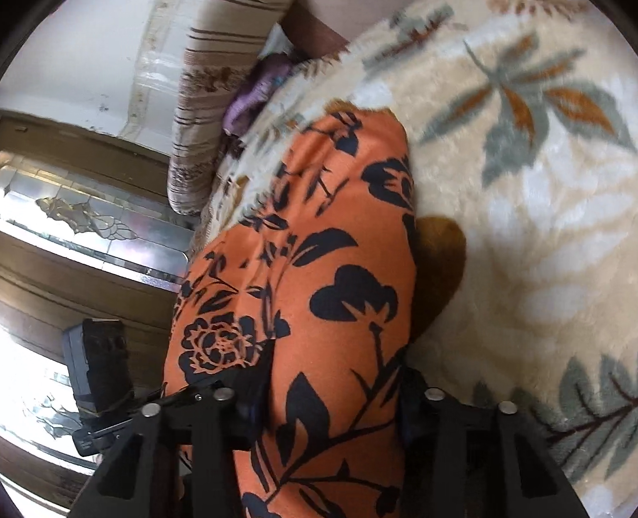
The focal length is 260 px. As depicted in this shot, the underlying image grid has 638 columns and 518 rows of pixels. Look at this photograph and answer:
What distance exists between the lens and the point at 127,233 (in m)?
0.844

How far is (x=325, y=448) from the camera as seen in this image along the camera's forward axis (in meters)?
0.065

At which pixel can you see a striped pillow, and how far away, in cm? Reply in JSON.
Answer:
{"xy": [222, 81], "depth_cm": 36.6}

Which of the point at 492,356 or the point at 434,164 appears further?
the point at 434,164

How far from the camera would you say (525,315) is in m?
0.078

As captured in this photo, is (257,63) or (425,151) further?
(257,63)

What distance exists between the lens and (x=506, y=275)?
0.300 ft

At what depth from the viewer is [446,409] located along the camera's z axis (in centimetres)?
6.3

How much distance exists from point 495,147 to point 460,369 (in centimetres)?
12.1

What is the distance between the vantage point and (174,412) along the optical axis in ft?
0.219

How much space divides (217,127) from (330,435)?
0.589 meters

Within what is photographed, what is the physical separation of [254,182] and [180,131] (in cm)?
24.4

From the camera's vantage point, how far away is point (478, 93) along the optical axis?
123 millimetres

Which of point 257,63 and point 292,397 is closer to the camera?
point 292,397

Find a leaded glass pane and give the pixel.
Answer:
[81,222]

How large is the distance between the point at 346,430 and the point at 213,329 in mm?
141

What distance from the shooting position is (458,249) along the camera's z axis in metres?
0.115

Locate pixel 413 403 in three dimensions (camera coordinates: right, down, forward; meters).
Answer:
(0.032, 0.048, 0.072)

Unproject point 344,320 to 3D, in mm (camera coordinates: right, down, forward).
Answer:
(9, 22, 87)
